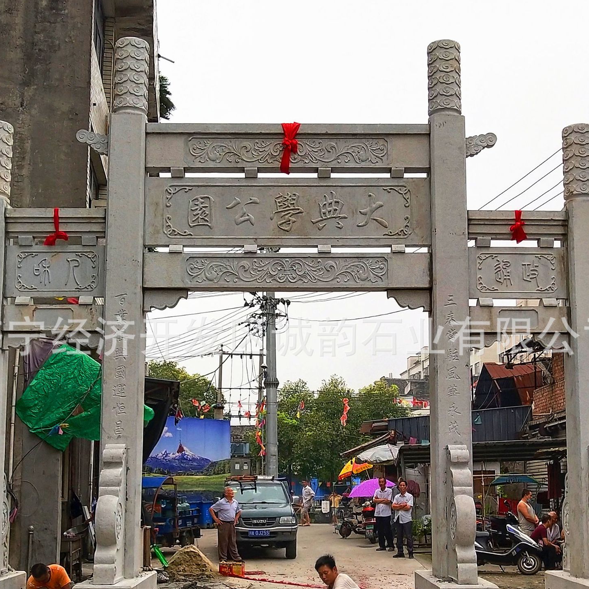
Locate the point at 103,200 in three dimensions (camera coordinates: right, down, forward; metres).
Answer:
(-3.79, -1.86, 17.25)

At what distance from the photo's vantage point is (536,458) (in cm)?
1807

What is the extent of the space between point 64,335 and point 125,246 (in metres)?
1.24

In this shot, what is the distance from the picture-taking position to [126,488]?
9030 millimetres

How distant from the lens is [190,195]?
970cm

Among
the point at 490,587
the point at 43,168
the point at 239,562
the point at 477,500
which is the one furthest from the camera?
the point at 477,500

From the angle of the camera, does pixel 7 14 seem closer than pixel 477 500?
Yes

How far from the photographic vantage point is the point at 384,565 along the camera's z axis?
16.5 meters

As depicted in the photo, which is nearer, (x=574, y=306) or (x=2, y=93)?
(x=574, y=306)

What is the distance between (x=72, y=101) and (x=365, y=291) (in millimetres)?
6910

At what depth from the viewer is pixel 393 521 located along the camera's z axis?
1999 cm

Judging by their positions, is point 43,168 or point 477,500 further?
point 477,500

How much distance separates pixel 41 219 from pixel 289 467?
4010 centimetres

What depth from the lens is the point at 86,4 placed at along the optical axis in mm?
14387

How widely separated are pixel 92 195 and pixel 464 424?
366 inches

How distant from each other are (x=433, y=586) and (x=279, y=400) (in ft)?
151

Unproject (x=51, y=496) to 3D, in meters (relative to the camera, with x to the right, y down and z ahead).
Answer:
(-3.69, 3.08, 13.00)

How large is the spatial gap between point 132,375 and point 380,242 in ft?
10.1

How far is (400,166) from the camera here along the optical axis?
32.0 feet

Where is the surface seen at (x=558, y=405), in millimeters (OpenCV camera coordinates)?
(6010, 2529, 19534)

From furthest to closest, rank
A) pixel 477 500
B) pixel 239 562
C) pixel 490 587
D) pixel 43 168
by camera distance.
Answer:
pixel 477 500 → pixel 239 562 → pixel 43 168 → pixel 490 587

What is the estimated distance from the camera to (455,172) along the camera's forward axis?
9613 millimetres

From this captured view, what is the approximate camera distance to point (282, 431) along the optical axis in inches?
1923
